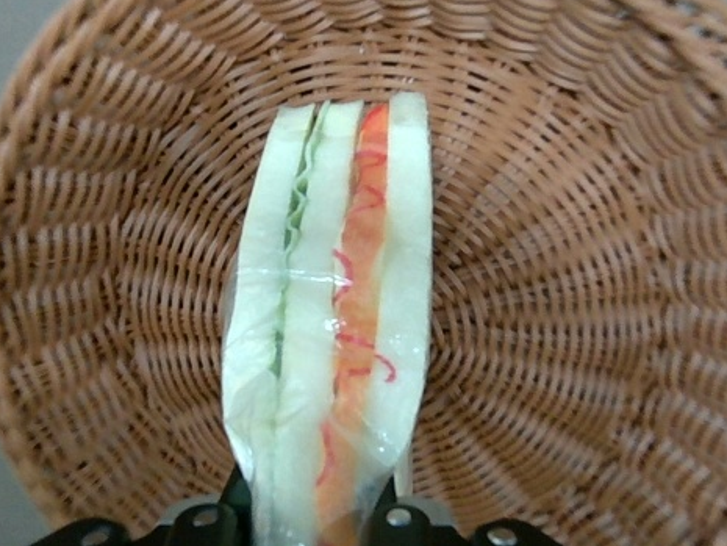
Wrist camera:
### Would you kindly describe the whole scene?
A sandwich-like item in clear plastic, with pale layers and green and orange fillings, is seen over a round woven brown basket. Black gripper parts with metal screws are visible along the bottom edge. A plain grey surface shows at the corners on the left.

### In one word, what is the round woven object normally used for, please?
Storage

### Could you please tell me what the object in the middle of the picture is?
A wrapped sandwich, possibly a toy

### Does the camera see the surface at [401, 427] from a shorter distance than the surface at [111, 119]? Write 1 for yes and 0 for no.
1

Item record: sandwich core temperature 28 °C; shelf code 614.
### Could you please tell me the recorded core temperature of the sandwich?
28 °C

